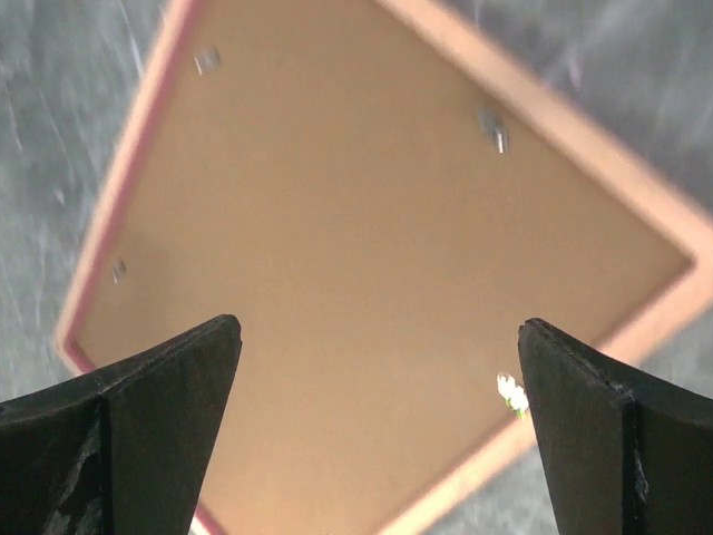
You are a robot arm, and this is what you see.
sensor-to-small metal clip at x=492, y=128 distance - 24 cm
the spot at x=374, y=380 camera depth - 31 cm
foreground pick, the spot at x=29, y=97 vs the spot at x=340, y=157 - the spot at x=340, y=157
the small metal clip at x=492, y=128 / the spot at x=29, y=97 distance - 42 cm
